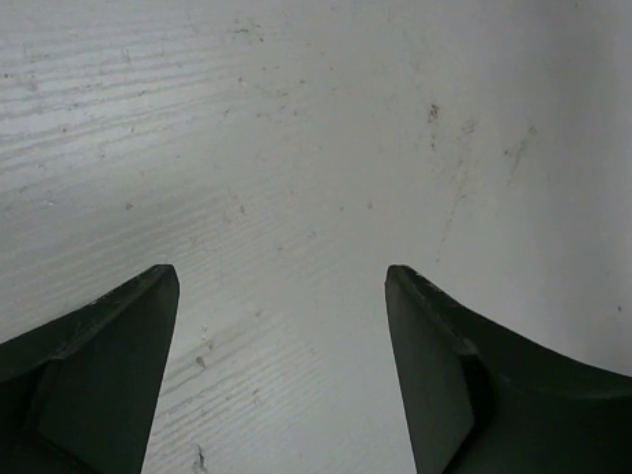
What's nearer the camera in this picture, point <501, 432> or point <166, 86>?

point <501, 432>

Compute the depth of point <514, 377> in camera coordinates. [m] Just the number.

0.073

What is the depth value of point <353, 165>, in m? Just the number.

0.242

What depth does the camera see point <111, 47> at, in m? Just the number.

0.174

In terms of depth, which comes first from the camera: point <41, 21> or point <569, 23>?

point <41, 21>

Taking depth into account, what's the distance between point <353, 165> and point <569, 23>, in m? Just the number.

0.249

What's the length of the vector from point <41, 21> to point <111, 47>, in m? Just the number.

0.022

